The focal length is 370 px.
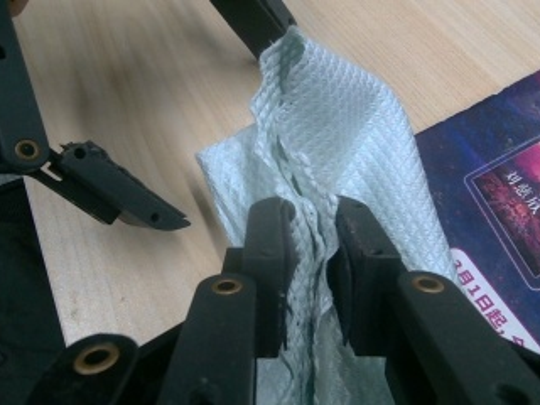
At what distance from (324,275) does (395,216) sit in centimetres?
2.7

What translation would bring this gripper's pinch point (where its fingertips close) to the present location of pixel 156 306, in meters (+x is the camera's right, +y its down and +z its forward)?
(-0.047, 0.028, 0.008)

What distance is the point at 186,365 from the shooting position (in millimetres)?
50

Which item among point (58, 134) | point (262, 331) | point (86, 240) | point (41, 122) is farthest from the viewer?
point (58, 134)

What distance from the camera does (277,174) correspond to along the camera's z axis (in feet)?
0.319

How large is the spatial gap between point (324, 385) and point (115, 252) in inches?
3.31

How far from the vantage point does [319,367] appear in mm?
86

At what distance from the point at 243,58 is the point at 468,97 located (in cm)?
9.8

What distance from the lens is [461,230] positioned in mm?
120

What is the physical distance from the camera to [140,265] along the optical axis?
12.7 cm

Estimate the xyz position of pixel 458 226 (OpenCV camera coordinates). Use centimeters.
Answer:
(6.2, 0.8, 12.1)

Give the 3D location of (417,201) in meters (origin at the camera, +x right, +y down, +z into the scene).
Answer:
(0.040, 0.000, 0.100)

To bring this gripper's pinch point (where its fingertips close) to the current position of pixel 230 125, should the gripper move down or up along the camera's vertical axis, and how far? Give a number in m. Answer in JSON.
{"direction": "up", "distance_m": 0.038}

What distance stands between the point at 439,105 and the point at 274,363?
0.123m

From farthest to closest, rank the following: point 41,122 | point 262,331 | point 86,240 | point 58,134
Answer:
point 58,134, point 86,240, point 41,122, point 262,331

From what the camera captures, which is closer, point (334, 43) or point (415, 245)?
point (415, 245)

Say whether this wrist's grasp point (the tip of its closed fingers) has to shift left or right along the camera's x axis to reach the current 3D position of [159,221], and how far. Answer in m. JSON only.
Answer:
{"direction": "left", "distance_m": 0.043}

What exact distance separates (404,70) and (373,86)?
0.056m

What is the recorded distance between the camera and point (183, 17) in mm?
179

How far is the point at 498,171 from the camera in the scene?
0.128 m

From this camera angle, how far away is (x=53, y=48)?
0.174 m

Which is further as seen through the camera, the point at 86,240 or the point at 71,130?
the point at 71,130

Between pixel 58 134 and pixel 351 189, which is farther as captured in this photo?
pixel 58 134

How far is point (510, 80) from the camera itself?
155mm

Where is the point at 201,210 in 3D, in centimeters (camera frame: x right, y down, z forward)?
(-2.5, 0.3, 13.5)

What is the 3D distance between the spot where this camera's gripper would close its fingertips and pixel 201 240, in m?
0.038

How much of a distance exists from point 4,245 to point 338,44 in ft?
0.697
